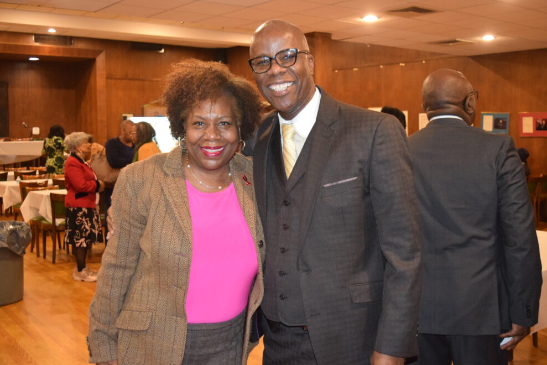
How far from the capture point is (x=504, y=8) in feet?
23.9

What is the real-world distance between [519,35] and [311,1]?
4.30 m

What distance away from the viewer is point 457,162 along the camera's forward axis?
96.1 inches

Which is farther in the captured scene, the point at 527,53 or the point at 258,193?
the point at 527,53

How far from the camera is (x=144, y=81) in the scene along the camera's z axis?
43.7ft

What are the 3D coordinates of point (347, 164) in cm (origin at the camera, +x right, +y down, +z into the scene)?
(23, -6, 174)

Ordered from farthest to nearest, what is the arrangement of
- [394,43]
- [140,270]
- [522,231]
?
[394,43]
[522,231]
[140,270]

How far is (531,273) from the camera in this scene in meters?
2.35

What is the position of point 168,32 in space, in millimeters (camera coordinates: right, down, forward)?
(-2140, -3046, 11428)

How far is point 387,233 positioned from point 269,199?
43cm

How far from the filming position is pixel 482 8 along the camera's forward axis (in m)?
7.33

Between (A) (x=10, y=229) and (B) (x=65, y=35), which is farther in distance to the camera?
(B) (x=65, y=35)

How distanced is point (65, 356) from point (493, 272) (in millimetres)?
3321

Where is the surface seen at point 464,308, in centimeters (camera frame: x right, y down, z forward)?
(82, 54, 241)

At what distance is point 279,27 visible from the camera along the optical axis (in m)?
1.86

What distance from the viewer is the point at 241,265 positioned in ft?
6.36

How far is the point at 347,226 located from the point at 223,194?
0.50 metres

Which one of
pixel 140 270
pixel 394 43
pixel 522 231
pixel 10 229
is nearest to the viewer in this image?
pixel 140 270

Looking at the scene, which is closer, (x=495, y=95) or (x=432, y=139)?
(x=432, y=139)

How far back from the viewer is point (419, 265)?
1.71 metres

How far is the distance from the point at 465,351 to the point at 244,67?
1117 centimetres

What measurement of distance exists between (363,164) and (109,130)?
12.0 meters

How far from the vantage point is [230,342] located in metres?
2.00
